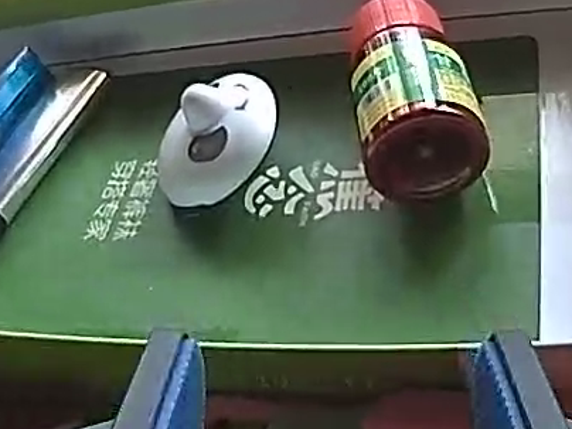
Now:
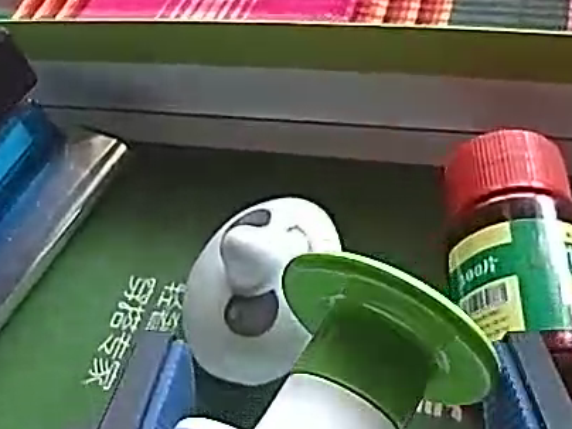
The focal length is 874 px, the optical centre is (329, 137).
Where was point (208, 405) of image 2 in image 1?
[183, 234]
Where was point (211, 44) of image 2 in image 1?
out of view
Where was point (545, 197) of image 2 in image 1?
[418, 27]
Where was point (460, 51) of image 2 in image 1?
out of view
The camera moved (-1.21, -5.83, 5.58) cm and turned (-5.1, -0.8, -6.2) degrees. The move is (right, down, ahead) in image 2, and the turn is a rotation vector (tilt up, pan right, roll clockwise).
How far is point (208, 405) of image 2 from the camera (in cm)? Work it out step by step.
In image 1: (183, 234)
Lens distortion: too large to triangulate
Depth by eye ≈ 18.7 cm
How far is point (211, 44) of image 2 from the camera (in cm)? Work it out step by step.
In image 1: out of view, so can't triangulate
Depth by eye ≈ 22.6 cm
